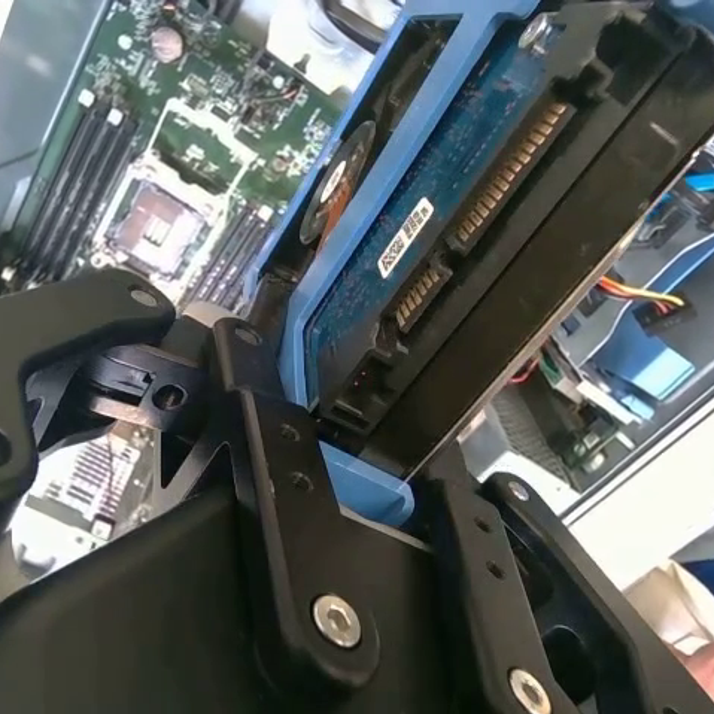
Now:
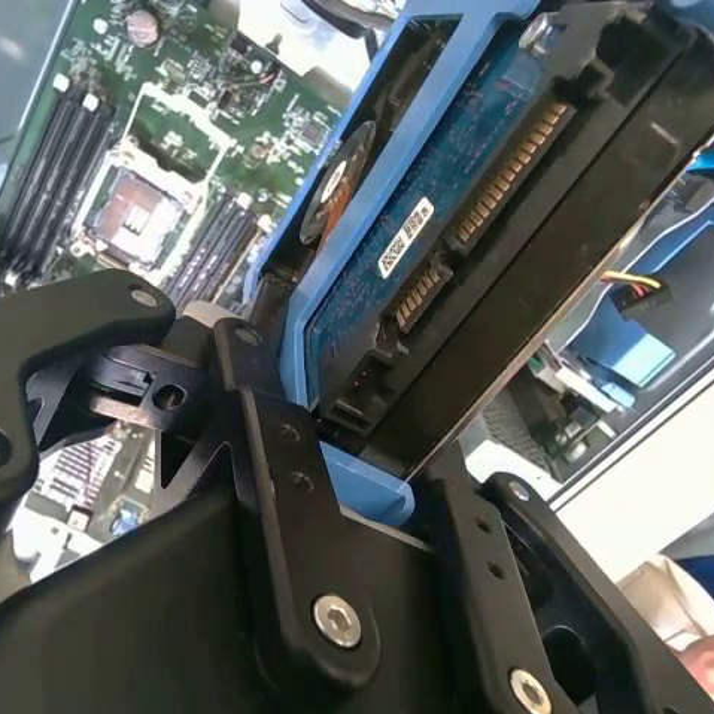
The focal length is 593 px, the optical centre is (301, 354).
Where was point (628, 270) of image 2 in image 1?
[649, 287]
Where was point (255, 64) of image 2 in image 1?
[277, 80]
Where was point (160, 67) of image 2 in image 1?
[183, 82]
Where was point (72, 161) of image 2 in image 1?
[94, 174]
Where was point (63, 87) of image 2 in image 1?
[88, 102]
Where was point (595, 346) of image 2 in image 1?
[615, 359]
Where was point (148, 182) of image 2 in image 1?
[169, 194]
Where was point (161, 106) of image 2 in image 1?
[184, 120]
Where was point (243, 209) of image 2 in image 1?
[263, 221]
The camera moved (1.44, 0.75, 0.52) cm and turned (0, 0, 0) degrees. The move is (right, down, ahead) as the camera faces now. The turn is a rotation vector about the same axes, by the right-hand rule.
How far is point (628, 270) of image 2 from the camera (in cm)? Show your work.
Same point in image 1: (649, 287)
Lens distortion: small
Without the rotation = (649, 287) rotated by (0, 0, 0) degrees = (649, 287)
Parallax in x = 649 − 628 = 21 px
Pixels from centre = 649 − 301 = 348 px
Depth = (focal length × move right − pixels from centre × move ahead) ÷ parallax = (593 × 1.44 − 348 × 0.52) ÷ 21 = (853.92 − 180.96) ÷ 21 = 672.96 ÷ 21 = 32.0 cm
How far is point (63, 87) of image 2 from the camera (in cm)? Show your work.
Same point in image 1: (88, 102)
Lens distortion: small
Without the rotation = (88, 102) rotated by (0, 0, 0) degrees = (88, 102)
Parallax in x = 88 − 63 = 25 px
Pixels from centre = 88 − 301 = -213 px
Depth = (focal length × move right − pixels from centre × move ahead) ÷ parallax = (593 × 1.44 − (-213) × 0.52) ÷ 25 = (853.92 − (-110.76)) ÷ 25 = 964.68 ÷ 25 = 38.6 cm
